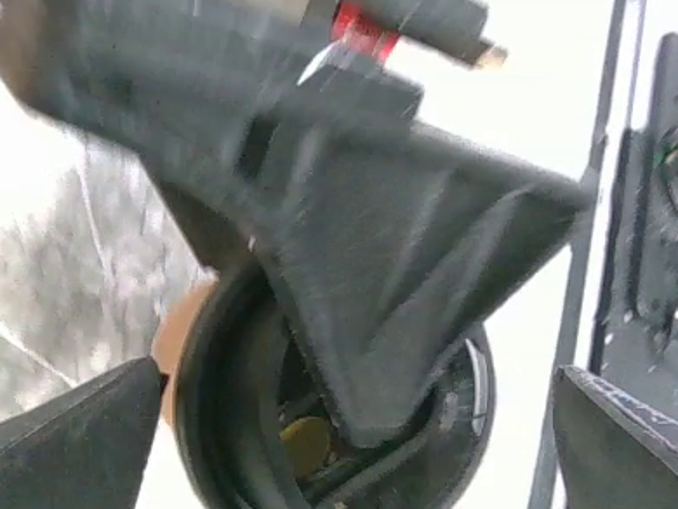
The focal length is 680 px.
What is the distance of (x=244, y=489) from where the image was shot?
0.482 ft

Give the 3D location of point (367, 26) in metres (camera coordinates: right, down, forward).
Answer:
(0.006, -0.042, 0.129)

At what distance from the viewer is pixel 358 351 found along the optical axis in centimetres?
13.3

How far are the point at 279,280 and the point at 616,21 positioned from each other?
38.9 cm

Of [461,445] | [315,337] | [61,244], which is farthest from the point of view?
[61,244]

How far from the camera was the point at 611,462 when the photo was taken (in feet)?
0.35

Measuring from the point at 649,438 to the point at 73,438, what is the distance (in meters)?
0.09

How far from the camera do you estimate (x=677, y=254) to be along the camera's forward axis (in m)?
0.39

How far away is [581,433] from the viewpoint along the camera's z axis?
12.3 cm

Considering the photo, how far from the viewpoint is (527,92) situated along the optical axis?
0.36 m

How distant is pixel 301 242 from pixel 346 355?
0.115 feet

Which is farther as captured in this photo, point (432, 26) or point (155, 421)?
point (155, 421)

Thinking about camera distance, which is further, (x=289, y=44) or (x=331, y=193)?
(x=331, y=193)

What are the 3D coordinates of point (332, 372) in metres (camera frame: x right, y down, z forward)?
(-0.001, 0.023, 0.131)

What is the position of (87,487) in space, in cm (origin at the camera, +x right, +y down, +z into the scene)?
(-4.3, 4.0, 11.5)

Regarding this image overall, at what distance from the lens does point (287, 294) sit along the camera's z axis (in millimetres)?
112

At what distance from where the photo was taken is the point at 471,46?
5.22 inches

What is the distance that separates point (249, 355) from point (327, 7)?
0.07m

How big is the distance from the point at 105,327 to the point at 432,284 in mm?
143

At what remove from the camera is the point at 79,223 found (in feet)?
0.78

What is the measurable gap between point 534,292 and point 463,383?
0.18 meters

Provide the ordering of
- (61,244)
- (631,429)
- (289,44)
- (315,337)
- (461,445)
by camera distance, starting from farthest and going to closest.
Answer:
1. (61,244)
2. (461,445)
3. (315,337)
4. (631,429)
5. (289,44)
